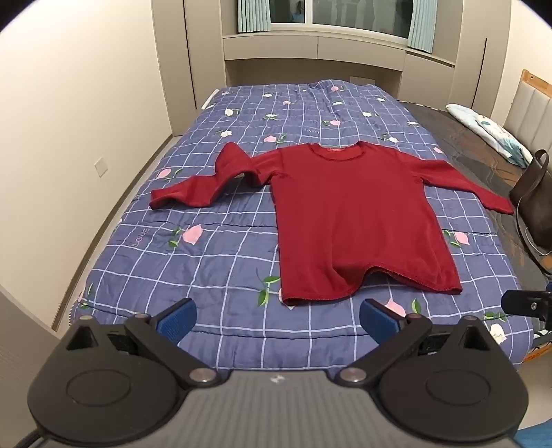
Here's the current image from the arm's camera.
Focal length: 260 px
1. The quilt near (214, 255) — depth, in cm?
That's 46.4 centimeters.
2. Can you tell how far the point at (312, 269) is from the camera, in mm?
About 427 millimeters.
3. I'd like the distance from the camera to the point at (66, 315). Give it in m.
0.901 meters from the camera.
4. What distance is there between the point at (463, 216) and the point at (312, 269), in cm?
It's about 43.8 centimeters.
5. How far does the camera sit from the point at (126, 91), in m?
1.242 meters, roughly.
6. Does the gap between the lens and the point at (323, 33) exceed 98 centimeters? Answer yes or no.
yes
